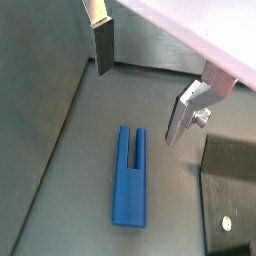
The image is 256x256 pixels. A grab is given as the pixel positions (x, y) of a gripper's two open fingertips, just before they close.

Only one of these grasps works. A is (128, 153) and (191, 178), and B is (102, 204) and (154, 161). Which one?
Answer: B

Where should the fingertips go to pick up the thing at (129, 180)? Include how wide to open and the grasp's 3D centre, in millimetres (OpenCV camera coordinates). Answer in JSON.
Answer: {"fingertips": [[107, 171], [153, 176]], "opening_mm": 61, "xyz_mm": [7, 45, 209]}

